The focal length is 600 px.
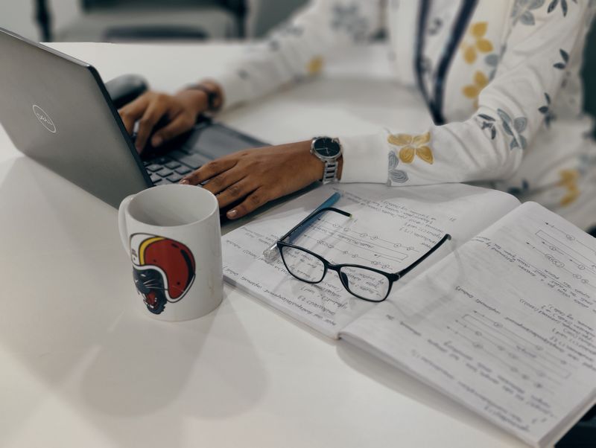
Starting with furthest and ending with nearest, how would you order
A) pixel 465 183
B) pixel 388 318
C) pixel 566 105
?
1. pixel 566 105
2. pixel 465 183
3. pixel 388 318

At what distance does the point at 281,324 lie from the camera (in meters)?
0.62

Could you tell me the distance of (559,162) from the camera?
1.04 m

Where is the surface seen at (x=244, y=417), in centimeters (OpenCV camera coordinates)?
(-5, 17, 52)

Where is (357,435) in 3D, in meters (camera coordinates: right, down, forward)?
(0.05, 0.18, 0.50)

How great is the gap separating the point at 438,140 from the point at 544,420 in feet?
1.52

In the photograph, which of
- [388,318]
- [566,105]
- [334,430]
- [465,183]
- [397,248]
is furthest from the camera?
[566,105]

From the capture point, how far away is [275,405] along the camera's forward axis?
526 mm

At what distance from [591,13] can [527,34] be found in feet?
0.45

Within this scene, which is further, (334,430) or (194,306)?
(194,306)

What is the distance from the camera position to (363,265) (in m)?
0.68

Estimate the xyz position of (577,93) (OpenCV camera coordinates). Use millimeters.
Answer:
(507, -237, 1091)

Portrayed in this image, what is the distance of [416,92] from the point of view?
1.22 m

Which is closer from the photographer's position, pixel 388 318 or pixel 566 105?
pixel 388 318

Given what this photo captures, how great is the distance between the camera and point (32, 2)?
171cm

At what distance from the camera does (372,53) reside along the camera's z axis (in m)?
1.42

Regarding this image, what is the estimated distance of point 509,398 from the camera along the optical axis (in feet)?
1.70

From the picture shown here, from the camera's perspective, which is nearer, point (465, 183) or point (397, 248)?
point (397, 248)

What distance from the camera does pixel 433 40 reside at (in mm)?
1112

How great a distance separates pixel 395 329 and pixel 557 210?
61cm

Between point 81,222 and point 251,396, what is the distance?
380 millimetres

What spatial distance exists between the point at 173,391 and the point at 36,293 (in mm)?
227

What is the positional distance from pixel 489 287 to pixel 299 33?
2.81ft
